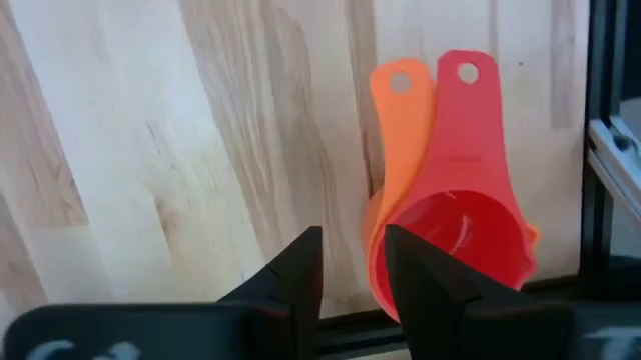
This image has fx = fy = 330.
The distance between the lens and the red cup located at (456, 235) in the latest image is 190 millimeters.
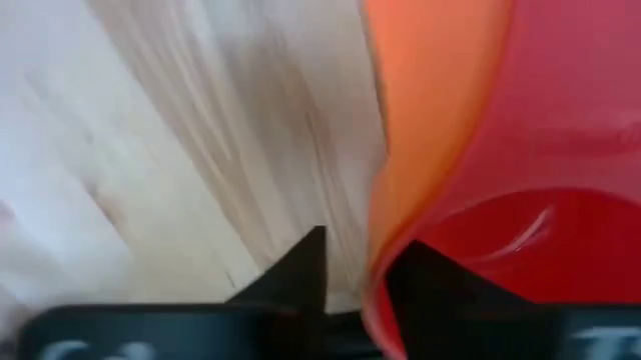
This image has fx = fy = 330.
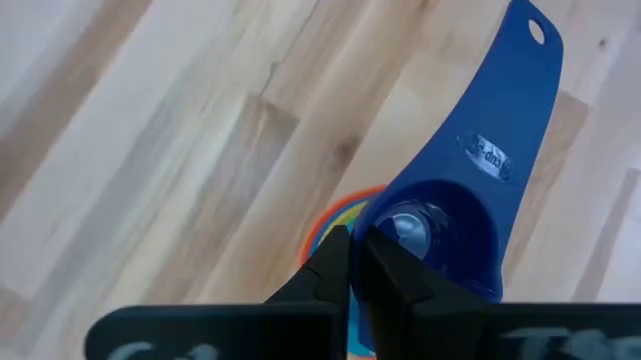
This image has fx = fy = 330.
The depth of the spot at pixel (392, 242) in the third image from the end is 96 millimeters.
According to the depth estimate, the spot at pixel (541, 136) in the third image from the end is 222 millimeters from the camera.
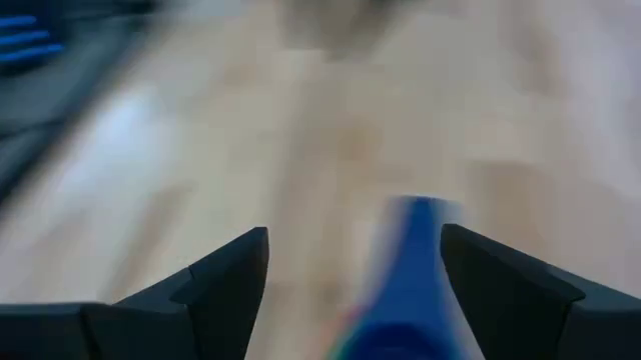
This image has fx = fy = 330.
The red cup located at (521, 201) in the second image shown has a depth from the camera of 124 millimeters.
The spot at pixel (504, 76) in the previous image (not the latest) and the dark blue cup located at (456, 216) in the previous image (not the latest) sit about 66 millimeters from each other.
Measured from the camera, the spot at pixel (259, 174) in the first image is 206 millimeters away.
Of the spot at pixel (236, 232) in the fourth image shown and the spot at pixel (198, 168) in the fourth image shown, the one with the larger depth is the spot at pixel (198, 168) in the fourth image shown.
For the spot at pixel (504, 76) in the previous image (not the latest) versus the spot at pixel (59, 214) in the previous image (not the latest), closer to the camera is the spot at pixel (504, 76) in the previous image (not the latest).
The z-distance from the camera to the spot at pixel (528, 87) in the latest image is 318 millimeters.
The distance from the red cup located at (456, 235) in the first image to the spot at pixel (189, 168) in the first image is 165 millimeters.
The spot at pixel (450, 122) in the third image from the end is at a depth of 115 millimeters.
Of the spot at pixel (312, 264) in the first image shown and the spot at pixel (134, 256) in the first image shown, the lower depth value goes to the spot at pixel (312, 264) in the first image shown.
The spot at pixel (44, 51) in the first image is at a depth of 174 millimeters.
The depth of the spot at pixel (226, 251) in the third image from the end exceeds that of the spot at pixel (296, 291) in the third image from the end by 99 millimeters.
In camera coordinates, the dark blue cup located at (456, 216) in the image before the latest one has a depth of 120 millimeters.
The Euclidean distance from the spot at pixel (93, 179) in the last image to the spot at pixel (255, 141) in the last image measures 217 millimeters.
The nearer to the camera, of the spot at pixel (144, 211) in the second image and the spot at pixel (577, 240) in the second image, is the spot at pixel (577, 240) in the second image.
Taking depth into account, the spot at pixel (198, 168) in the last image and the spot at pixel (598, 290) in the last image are 362 millimeters apart.
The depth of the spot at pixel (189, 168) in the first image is 199 millimeters.
